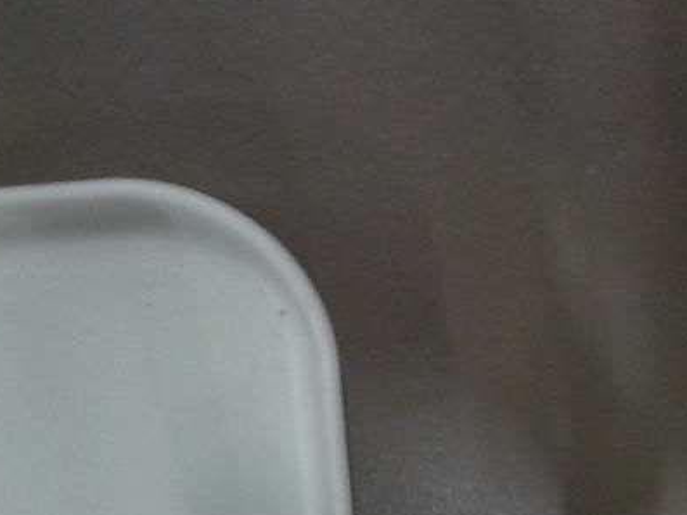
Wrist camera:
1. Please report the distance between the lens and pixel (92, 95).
14cm
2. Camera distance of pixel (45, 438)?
15cm
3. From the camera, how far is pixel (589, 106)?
14cm
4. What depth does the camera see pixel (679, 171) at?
14cm
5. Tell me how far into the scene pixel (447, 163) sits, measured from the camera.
14cm
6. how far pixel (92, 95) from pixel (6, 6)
2cm
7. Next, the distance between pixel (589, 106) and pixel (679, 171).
2cm
